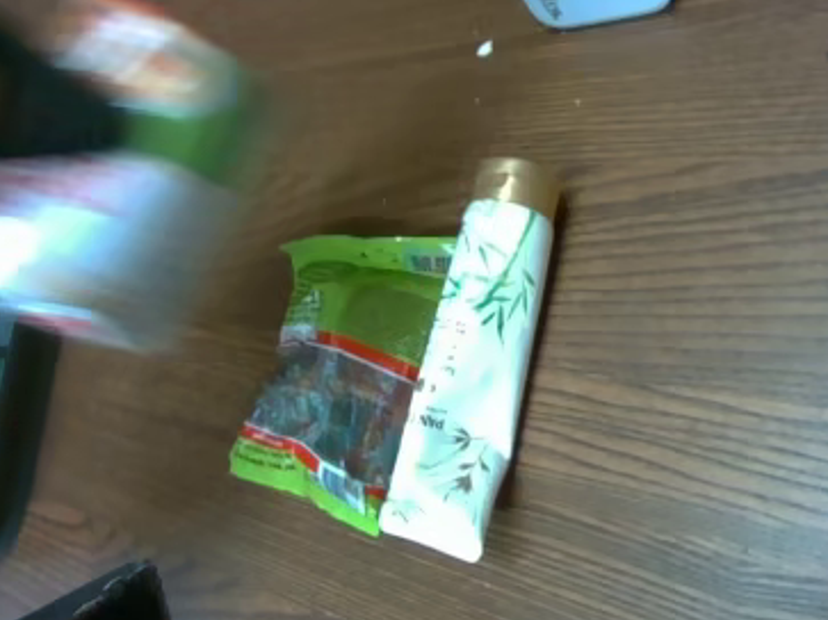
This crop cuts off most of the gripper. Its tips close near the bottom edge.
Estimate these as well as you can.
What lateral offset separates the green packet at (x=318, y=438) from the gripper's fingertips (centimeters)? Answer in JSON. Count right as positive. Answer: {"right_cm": -12.1}
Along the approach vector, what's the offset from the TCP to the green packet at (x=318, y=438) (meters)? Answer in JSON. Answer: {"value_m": 0.295}
